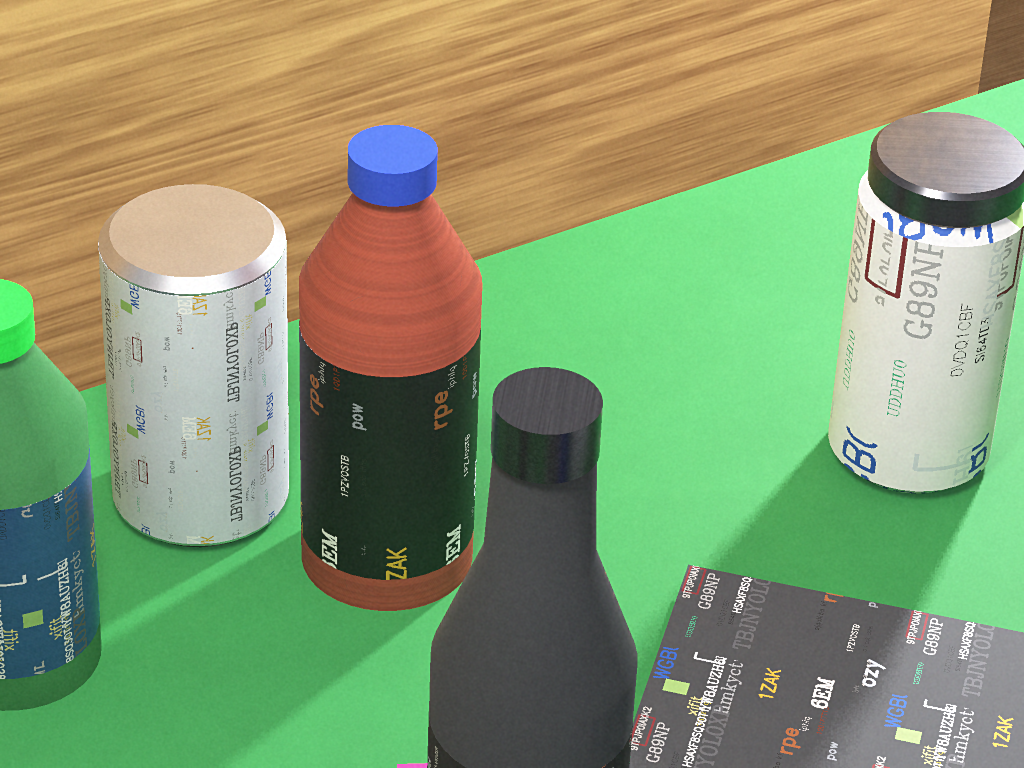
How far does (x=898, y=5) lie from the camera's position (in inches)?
59.51

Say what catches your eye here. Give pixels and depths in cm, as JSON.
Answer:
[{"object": "can", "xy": [196, 363], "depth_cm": 107.3}]

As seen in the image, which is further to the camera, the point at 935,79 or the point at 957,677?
the point at 935,79

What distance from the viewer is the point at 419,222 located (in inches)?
40.42

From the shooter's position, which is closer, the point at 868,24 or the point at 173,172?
the point at 173,172

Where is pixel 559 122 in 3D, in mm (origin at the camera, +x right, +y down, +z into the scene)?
(22, -122, 1428)

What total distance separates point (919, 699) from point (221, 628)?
9.78 inches

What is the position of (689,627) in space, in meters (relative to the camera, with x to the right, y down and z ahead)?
(0.063, 0.087, 1.089)

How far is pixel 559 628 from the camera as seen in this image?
0.853 meters

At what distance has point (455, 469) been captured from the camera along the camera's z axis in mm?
1079

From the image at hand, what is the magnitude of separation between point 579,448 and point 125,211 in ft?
1.033

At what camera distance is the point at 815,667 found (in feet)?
3.527

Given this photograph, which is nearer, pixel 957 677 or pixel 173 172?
pixel 957 677

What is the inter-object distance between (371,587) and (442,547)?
2.9 cm

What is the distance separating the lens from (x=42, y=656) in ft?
3.432

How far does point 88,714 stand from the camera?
1.057 m

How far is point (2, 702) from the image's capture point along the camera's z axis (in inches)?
41.51

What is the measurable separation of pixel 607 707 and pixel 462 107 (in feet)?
1.858
